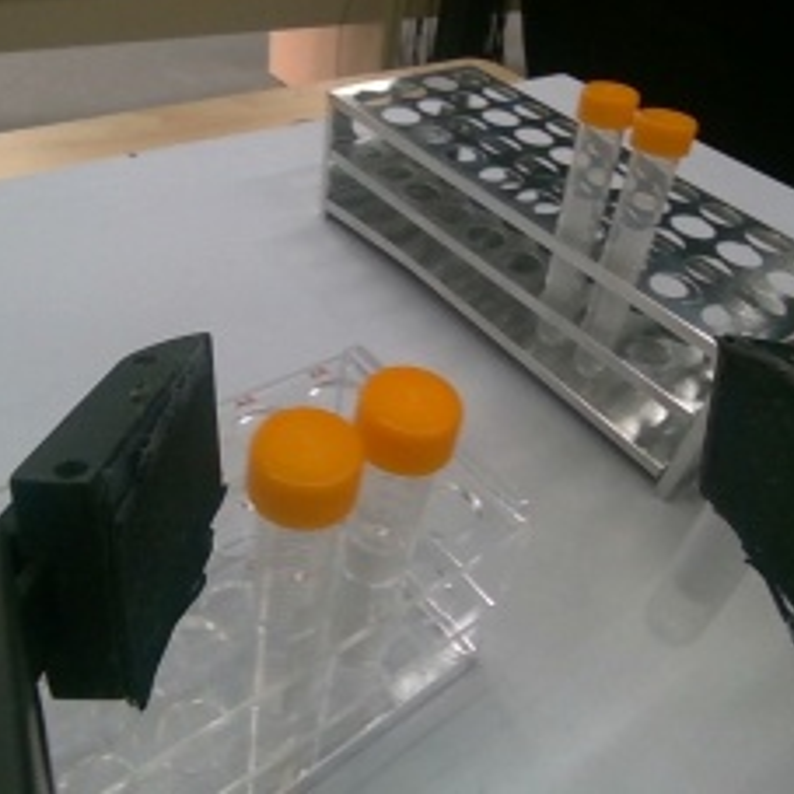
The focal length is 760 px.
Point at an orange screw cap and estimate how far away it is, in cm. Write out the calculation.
Location: (407, 417)
Edge pixels: (409, 369), (409, 473)
Size in pixels = 473 - 369 = 104 px
Actual size ≈ 2.1 cm
Depth = focal length · actual size / size in pixels = 760 · 2.1 / 104 = 15.3 cm
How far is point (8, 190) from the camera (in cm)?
41.2
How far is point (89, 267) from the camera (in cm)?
37.0
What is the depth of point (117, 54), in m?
2.393
